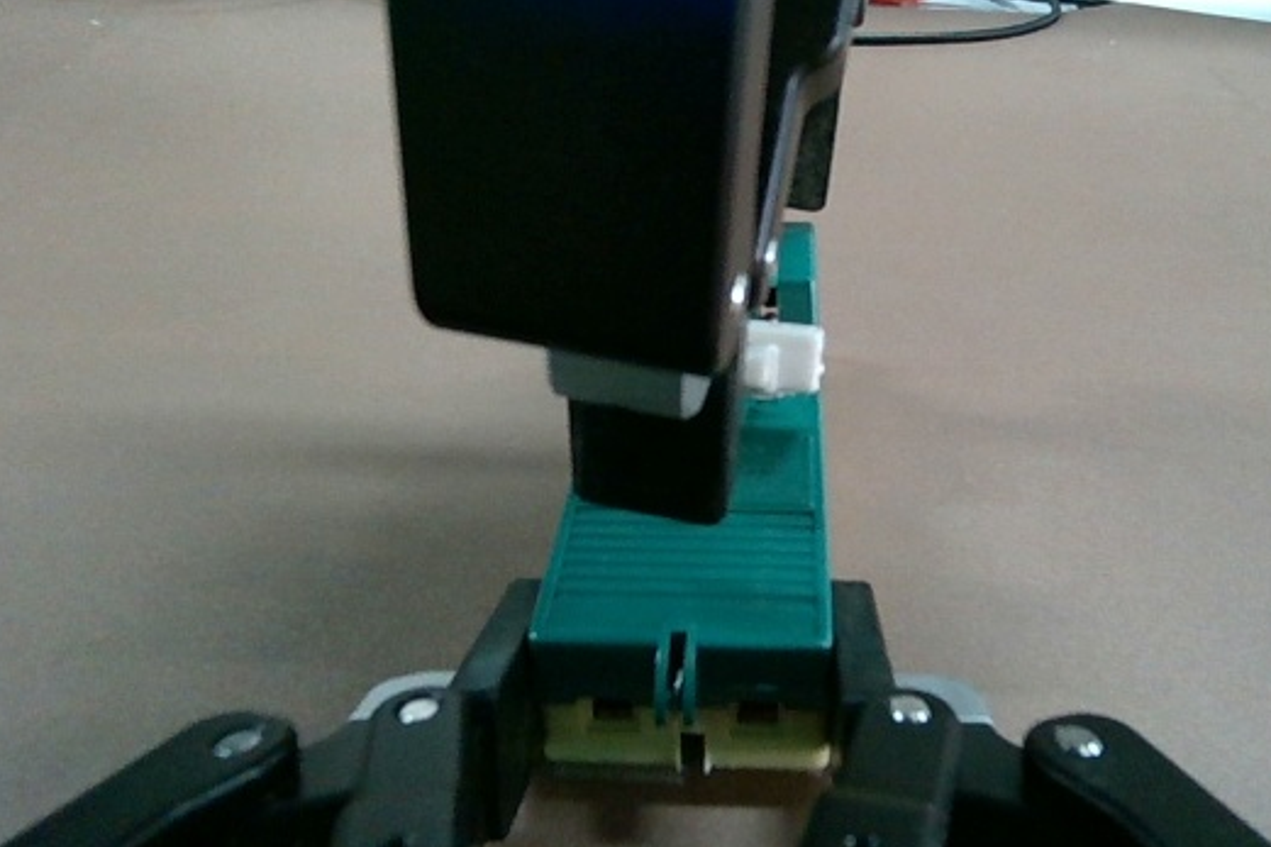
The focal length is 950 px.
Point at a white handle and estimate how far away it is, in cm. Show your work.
Location: (781, 362)
Edges: (783, 323), (783, 394)
Size in pixels = 394 - 323 = 71 px
Physical size ≈ 1.1 cm
Depth = focal length * physical size / size in pixels = 950 * 1.1 / 71 = 14.7 cm
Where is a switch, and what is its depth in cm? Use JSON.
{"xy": [689, 565], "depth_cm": 14.2}
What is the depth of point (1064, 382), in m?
0.239
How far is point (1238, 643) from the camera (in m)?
0.168
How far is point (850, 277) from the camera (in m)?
0.285
